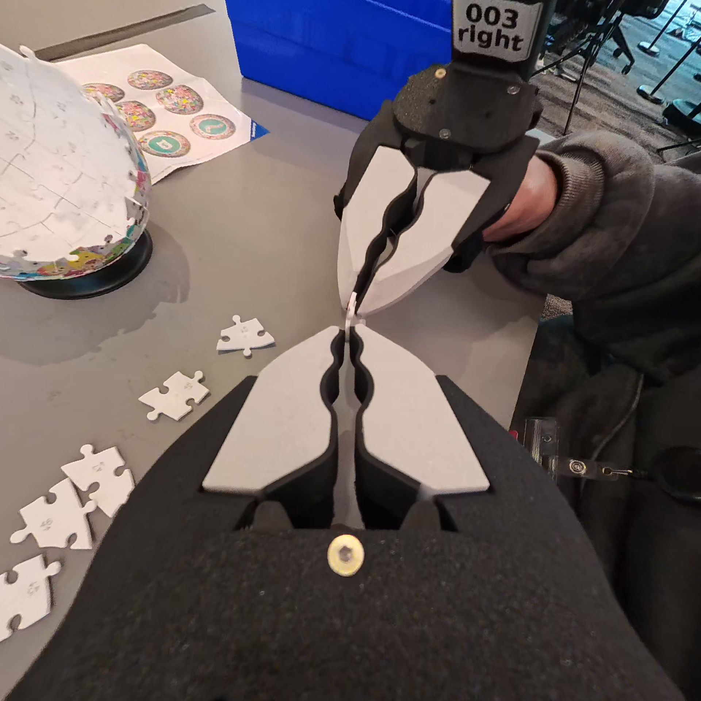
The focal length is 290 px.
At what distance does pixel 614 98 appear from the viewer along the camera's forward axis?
92.93 inches

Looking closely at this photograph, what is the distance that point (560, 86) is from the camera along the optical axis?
226.2 cm

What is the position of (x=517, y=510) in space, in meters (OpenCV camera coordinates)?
(0.034, 0.032, 0.059)

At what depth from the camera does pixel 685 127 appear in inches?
90.47

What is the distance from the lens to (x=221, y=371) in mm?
206

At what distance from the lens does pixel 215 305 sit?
0.747 ft

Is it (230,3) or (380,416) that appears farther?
(230,3)

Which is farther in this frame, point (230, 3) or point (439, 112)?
point (230, 3)

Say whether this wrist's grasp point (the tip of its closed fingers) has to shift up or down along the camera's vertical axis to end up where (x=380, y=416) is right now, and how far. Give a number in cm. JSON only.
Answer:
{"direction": "down", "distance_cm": 2.8}

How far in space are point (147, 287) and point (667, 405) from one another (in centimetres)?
41.1

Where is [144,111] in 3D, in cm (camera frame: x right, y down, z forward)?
(-21.4, -24.9, 30.6)

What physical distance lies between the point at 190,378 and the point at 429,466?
0.183 metres

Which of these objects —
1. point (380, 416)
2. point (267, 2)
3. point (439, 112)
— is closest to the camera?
point (380, 416)

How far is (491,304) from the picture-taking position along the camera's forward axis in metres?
0.280

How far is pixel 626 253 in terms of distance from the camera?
0.235 metres

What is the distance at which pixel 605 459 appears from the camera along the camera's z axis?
236mm

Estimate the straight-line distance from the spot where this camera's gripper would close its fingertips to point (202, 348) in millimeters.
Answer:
125

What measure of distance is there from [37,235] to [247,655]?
0.983ft

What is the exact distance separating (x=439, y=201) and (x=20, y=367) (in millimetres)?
268

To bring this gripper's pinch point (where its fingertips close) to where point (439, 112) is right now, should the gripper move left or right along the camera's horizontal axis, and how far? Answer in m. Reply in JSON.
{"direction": "right", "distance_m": 0.049}

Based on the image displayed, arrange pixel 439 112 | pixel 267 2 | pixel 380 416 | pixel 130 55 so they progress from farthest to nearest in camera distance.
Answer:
pixel 130 55
pixel 267 2
pixel 439 112
pixel 380 416

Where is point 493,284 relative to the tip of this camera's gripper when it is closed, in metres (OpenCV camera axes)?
(0.144, -0.057, 0.150)

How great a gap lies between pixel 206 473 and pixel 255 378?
1.34 inches

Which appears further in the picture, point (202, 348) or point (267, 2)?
point (267, 2)

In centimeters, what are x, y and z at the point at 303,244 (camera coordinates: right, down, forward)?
(-4.3, -9.7, 27.0)

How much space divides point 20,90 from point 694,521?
0.485 meters

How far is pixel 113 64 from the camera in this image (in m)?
0.332
